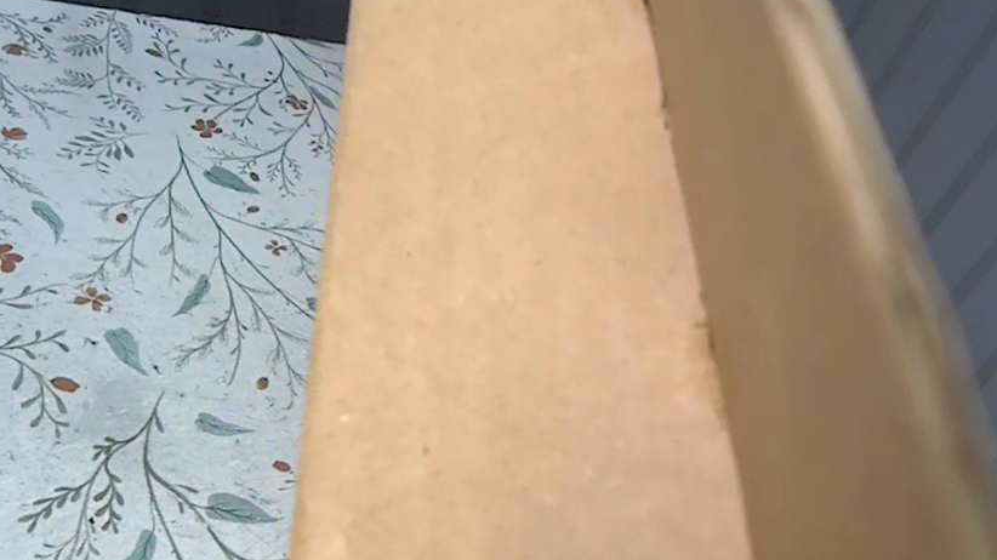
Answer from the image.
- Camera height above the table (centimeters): 33
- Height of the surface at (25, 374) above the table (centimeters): 0
